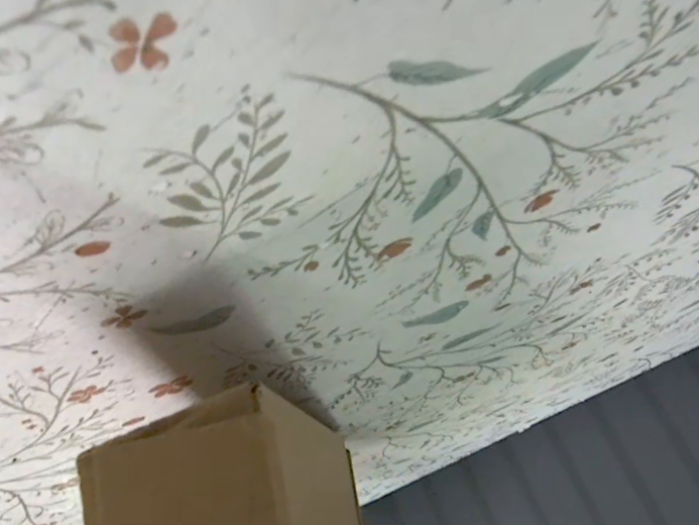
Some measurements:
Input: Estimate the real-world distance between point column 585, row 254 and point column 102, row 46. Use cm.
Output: 25.8
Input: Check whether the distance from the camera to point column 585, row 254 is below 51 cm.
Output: yes
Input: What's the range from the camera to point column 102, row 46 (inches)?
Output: 4.0
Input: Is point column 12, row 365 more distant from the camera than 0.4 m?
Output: no
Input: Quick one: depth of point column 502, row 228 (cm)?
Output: 24.8
